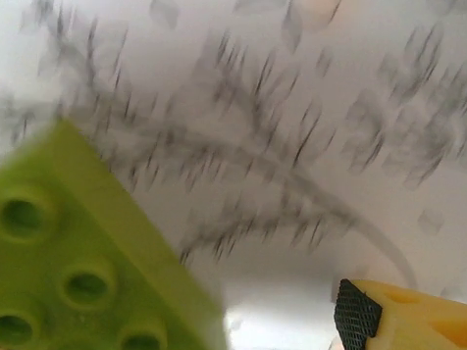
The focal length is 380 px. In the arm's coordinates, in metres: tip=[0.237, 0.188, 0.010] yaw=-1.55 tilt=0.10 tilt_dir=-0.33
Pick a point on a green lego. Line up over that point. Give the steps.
Green lego: at (72, 283)
Going straight down, the gripper lands at: (186, 300)
Error right in the image ~ -0.021 m
Error up in the image ~ 0.023 m
Image right, in the arm's axes = (cos(yaw), sin(yaw)) = (cos(-1.55), sin(-1.55)) = (0.021, -1.000)
Image up, in the arm's axes = (-sin(yaw), cos(yaw)) = (1.000, 0.021)
Move = error right * image right + error up * image up = -0.021 * (0.021, -1.000) + 0.023 * (1.000, 0.021) = (0.023, 0.021) m
Goal = tip + move = (0.237, 0.188) + (0.023, 0.021) = (0.260, 0.209) m
Distance to move = sqrt(0.023**2 + 0.021**2) = 0.031 m
Lined up to begin with (within 0.02 m)? 0.031 >= 0.02, so no
